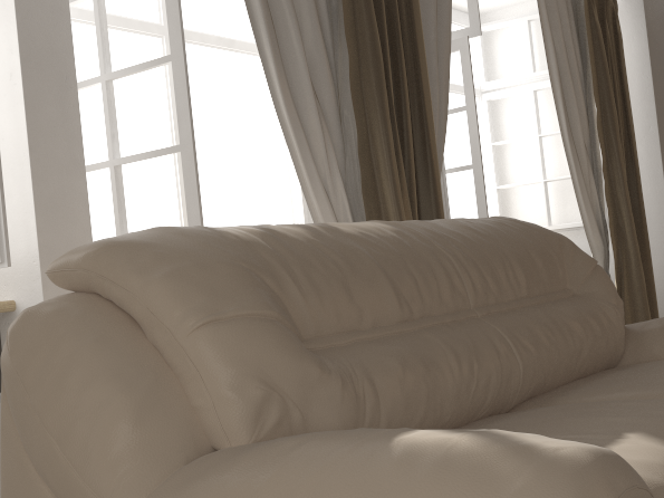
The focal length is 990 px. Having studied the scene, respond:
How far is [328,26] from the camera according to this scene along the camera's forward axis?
10.8ft

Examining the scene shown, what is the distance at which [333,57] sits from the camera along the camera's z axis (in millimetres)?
3304

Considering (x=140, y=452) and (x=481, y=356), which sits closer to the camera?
(x=140, y=452)

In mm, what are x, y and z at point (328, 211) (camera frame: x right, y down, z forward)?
(-12, -120, 3189)

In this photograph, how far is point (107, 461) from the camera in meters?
1.43

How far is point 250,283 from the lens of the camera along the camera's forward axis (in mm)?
1627

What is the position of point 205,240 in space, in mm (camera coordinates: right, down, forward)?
(-219, -15, 1710)

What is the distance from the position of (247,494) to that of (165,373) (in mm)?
312

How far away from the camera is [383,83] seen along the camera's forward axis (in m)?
3.29

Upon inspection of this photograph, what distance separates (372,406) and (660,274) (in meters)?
4.48

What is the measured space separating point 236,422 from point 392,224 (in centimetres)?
94

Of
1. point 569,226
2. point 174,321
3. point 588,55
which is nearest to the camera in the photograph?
point 174,321

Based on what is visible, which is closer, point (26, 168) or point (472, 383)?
point (472, 383)

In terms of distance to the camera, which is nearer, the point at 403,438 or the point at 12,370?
the point at 403,438

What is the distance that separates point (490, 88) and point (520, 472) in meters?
5.28

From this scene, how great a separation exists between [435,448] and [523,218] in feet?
16.8

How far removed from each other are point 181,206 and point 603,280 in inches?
67.5

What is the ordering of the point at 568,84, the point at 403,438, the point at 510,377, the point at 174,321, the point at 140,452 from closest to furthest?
the point at 403,438 → the point at 140,452 → the point at 174,321 → the point at 510,377 → the point at 568,84

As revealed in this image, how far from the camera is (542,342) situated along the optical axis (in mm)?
2311

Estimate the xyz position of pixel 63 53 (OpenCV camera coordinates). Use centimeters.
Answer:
(-77, -56, 279)

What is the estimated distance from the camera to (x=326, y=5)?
3.28 meters

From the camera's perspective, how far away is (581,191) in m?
5.16

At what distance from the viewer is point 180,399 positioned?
1.51 metres
